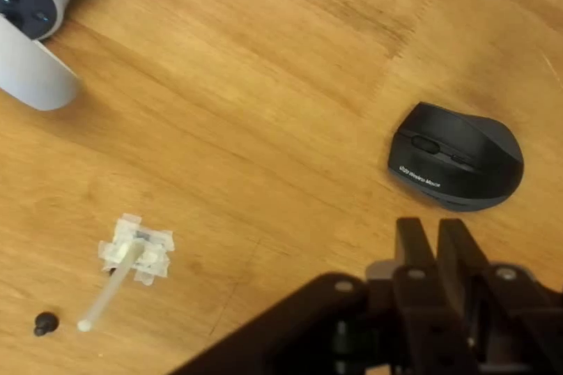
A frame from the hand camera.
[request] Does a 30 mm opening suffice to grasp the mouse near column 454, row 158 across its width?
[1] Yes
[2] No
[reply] 2
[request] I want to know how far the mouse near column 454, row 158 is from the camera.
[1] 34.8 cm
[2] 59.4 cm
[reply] 1
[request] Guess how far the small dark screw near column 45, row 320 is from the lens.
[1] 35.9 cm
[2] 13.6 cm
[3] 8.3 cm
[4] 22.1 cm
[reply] 1
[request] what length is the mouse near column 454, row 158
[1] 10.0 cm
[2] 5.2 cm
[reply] 1
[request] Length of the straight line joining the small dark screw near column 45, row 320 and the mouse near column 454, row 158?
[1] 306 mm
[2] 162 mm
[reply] 1
